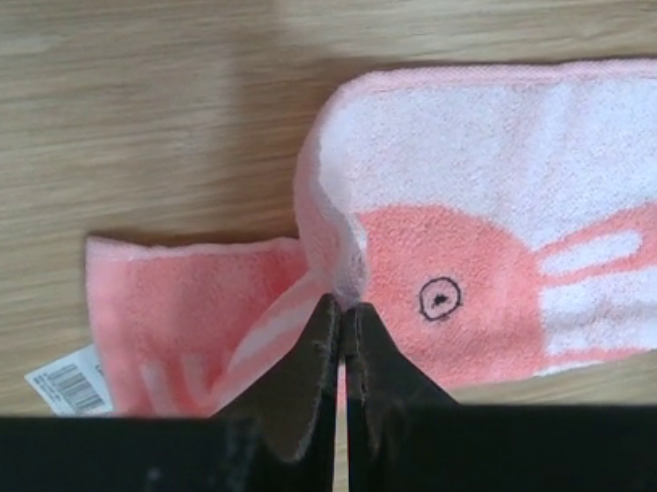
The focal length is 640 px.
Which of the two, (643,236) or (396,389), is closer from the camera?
(396,389)

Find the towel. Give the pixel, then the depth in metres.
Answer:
[619,166], 0.252 metres

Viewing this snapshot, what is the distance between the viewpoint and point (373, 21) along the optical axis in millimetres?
199

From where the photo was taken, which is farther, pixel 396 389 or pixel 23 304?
pixel 23 304

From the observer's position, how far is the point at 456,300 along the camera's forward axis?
0.907ft

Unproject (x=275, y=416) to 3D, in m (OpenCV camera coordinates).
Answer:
(-0.007, 0.022, 0.081)

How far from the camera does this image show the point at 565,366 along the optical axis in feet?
1.03

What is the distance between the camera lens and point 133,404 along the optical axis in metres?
0.26

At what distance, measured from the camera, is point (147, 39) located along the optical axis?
188 millimetres

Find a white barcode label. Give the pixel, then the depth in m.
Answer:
(71, 384), 0.262 m

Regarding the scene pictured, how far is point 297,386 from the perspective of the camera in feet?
0.30

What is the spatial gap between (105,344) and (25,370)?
0.114 feet

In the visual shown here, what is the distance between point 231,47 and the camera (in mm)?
194

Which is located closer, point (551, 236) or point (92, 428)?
point (92, 428)

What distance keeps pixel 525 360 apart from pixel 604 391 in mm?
85

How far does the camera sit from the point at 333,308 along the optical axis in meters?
0.14

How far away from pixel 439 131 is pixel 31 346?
0.17 m

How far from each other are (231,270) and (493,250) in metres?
0.11

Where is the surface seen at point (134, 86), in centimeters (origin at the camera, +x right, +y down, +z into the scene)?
(-5.9, -4.9, 19.5)
